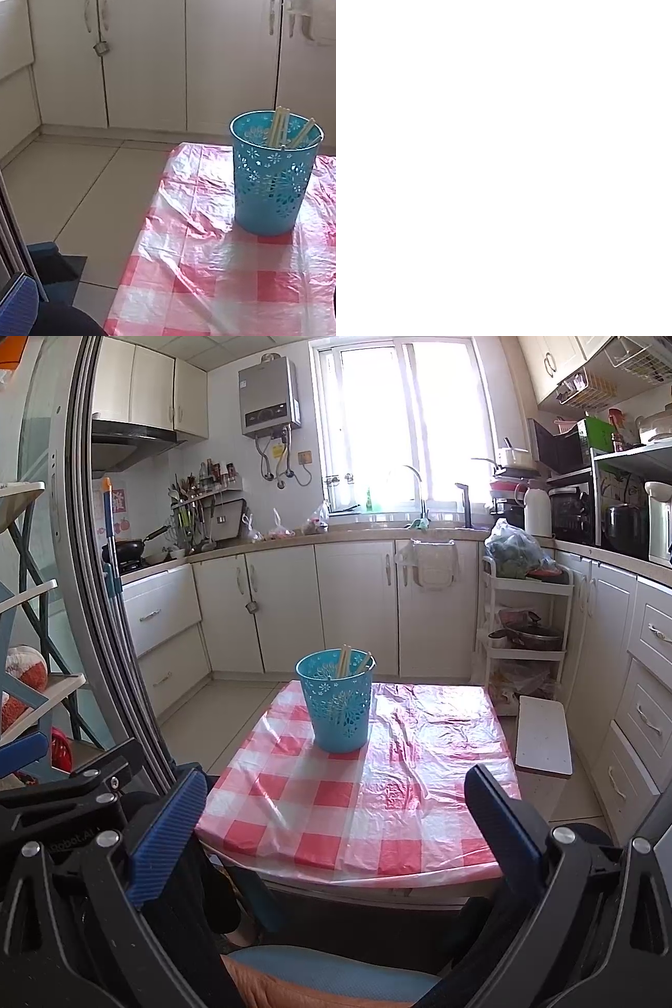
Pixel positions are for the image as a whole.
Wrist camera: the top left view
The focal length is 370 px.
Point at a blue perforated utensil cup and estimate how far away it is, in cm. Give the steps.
Position in the image: (273, 175)
Opposite edges: (233, 163), (306, 186)
Span in the image = √((306 − 233)² + (186 − 163)²) = 77 px
True span ≈ 11.1 cm
Depth = focal length × true span ÷ span in the image = 370 × 11.1 ÷ 77 = 53.3 cm
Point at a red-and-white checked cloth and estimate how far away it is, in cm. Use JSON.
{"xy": [283, 292], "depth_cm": 46.0}
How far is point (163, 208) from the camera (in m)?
0.61
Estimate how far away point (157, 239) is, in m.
0.55
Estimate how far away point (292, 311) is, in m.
0.43
